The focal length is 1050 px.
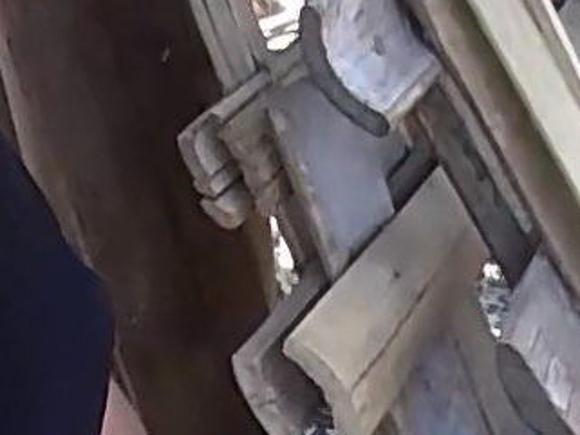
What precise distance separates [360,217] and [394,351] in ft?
0.219

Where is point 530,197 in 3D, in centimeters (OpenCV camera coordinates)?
(9.2, -0.8, 39.9)

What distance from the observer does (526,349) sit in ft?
1.176

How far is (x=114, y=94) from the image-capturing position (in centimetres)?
53.0

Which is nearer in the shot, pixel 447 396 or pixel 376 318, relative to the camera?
pixel 376 318

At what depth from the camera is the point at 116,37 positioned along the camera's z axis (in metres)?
0.520

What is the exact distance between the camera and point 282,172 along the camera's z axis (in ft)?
1.349

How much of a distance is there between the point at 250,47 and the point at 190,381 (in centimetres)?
20.9

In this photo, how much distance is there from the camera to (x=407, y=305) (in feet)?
1.358

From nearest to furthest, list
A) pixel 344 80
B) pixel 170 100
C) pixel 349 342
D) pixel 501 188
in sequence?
1. pixel 344 80
2. pixel 349 342
3. pixel 501 188
4. pixel 170 100

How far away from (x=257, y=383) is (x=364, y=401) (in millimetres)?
41

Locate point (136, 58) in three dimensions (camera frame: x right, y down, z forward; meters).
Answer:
(-0.077, -0.080, 0.529)

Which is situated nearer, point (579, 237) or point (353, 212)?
point (579, 237)

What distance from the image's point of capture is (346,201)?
0.436 metres

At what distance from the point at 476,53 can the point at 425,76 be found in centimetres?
2.5

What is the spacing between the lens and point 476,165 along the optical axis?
16.84 inches

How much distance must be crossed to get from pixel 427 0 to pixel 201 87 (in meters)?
0.203

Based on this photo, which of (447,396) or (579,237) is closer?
(579,237)

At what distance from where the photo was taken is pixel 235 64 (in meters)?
0.427

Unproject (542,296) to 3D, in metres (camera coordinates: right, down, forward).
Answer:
(0.093, 0.029, 0.386)

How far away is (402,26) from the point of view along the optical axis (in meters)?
0.384

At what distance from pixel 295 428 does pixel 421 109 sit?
133 millimetres

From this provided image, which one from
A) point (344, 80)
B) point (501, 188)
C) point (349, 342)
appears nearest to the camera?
point (344, 80)
